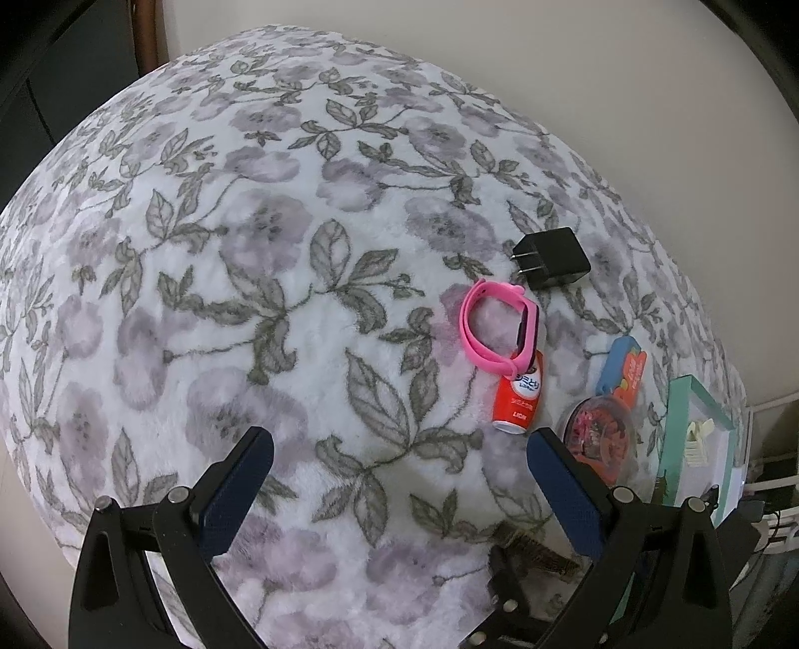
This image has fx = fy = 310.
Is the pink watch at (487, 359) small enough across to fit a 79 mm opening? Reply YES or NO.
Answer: YES
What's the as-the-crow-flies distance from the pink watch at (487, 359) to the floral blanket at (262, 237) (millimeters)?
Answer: 166 mm
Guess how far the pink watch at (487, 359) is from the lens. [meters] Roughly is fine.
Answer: 0.18 m
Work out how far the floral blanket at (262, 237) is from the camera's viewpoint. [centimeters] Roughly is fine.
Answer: 19 cm
